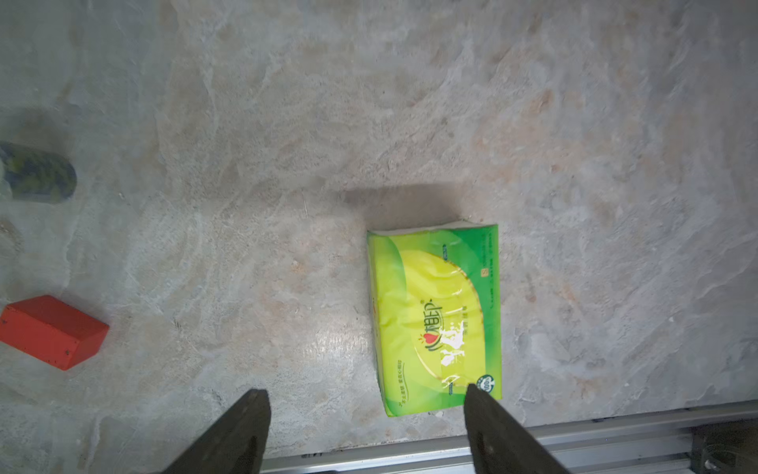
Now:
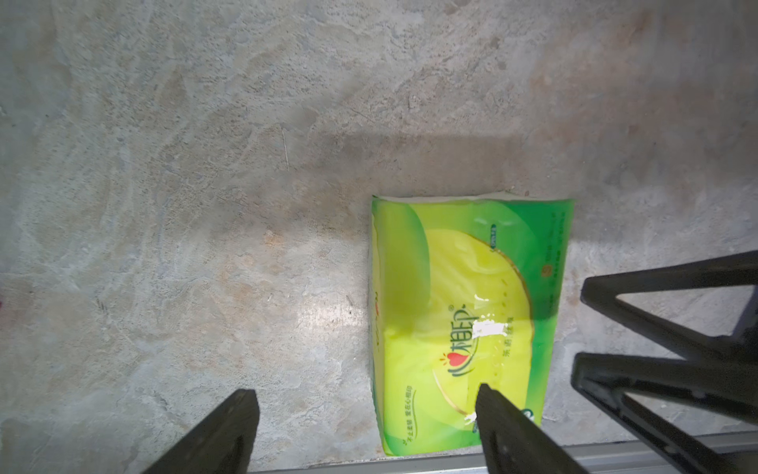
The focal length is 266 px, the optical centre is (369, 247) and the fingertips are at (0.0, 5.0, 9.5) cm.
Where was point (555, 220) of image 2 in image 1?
[485, 238]
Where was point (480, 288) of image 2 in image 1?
[439, 287]
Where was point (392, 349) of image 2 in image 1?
[385, 335]
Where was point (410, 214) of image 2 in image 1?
[389, 242]
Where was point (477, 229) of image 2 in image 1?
[433, 249]
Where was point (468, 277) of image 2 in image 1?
[431, 281]
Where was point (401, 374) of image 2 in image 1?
[393, 352]
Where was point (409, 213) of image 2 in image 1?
[388, 242]
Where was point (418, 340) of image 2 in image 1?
[402, 326]
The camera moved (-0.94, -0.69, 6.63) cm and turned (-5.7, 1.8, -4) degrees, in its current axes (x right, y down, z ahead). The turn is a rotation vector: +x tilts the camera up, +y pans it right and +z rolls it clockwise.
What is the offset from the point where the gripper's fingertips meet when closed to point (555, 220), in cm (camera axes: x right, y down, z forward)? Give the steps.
In image 1: (485, 238)
Lens distortion: small
Corrected for the turn = (485, 238) rotated by (5.7, -1.8, 4) degrees = (477, 219)
Shift in x = 477 - 555 = -78 px
Pixels from centre = 477 - 369 = 108 px
Depth = (focal length * move right - pixels from centre * move ahead) / shift = (266 * (-0.94) - 108 * 6.63) / (-78) = (-250.04 - 716.04) / (-78) = -966.08 / (-78) = 12.4 cm
Right of the camera = (x - centre x) * depth / focal length = (555 - 369) * 12.4 / 266 = 8.7 cm
Down from the camera = (y - centre y) * depth / focal length = (220 - 247) * 12.4 / 266 = -1.3 cm
From the fingertips = (right, down, depth) - fingertips = (8.7, -1.3, 12.4) - (0.0, 5.0, 9.5) = (8.7, -6.3, 2.9) cm
Would closing now pinch that exact spot? no
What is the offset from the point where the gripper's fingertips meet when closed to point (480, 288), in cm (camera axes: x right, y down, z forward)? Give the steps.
In image 1: (439, 287)
Lens distortion: small
Corrected for the turn = (439, 287) rotated by (5.7, -1.8, 4) degrees = (427, 264)
Shift in x = 427 - 480 = -53 px
Pixels from centre = 427 - 369 = 58 px
Depth = (focal length * move right - pixels from centre * move ahead) / shift = (266 * (-0.94) - 58 * 6.63) / (-53) = (-250.04 - 384.54) / (-53) = -634.58 / (-53) = 12.0 cm
Right of the camera = (x - centre x) * depth / focal length = (480 - 369) * 12.0 / 266 = 5.0 cm
Down from the camera = (y - centre y) * depth / focal length = (288 - 247) * 12.0 / 266 = 1.8 cm
From the fingertips = (right, down, depth) - fingertips = (5.0, 1.8, 12.0) - (0.0, 5.0, 9.5) = (5.0, -3.2, 2.5) cm
Would closing now pinch that exact spot? no
